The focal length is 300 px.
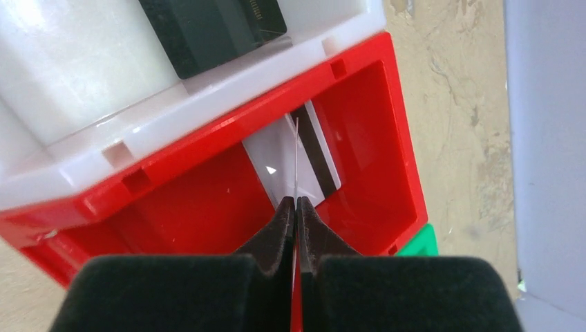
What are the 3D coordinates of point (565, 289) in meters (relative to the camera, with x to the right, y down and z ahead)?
(0.435, 0.193, 0.484)

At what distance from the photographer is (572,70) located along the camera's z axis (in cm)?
33.0

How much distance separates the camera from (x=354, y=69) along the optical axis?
0.430 feet

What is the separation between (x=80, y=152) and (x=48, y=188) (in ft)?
0.05

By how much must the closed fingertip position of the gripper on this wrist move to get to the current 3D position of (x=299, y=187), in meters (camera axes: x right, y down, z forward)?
(0.002, -0.004, 0.069)

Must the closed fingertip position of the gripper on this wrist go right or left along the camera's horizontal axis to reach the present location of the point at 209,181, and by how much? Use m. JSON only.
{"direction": "left", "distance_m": 0.053}

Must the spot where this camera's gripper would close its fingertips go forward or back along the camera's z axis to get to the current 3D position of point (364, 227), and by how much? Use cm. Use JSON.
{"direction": "forward", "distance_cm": 4.4}

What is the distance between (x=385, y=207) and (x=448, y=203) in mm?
183

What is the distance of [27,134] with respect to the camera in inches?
5.41

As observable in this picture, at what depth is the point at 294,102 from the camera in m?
0.12

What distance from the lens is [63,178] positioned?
8.6 cm

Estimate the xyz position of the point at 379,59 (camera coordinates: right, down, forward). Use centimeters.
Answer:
(3.7, -5.1, 13.7)

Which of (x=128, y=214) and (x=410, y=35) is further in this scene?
(x=410, y=35)

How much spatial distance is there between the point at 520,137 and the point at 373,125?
35.1 centimetres

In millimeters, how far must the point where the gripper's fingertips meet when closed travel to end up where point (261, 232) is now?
54

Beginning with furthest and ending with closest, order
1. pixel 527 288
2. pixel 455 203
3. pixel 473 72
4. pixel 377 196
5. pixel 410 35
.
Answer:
pixel 527 288, pixel 455 203, pixel 473 72, pixel 410 35, pixel 377 196

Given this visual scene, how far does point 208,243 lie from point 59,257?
0.09 meters

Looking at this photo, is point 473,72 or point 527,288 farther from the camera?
point 527,288

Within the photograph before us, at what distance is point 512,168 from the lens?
0.42m

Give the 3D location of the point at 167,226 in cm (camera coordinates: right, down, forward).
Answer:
(-7.8, 3.3, 17.7)

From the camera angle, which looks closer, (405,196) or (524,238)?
(405,196)

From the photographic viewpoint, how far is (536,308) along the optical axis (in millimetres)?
530

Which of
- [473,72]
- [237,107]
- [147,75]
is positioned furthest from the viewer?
[473,72]

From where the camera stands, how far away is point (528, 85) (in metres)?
0.36

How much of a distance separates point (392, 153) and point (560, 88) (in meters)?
0.32

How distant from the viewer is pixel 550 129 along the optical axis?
0.38 metres

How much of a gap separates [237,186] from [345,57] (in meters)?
0.11
